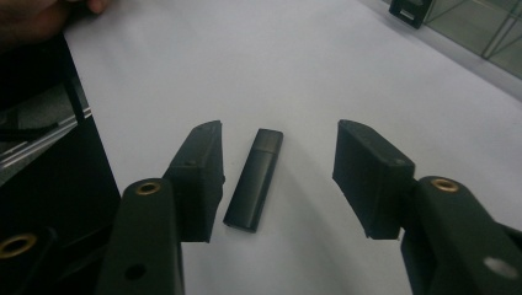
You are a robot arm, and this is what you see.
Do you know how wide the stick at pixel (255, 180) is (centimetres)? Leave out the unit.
1.6
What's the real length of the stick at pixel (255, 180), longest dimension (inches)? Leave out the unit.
2.3
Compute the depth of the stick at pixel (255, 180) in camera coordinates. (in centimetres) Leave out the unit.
14.8
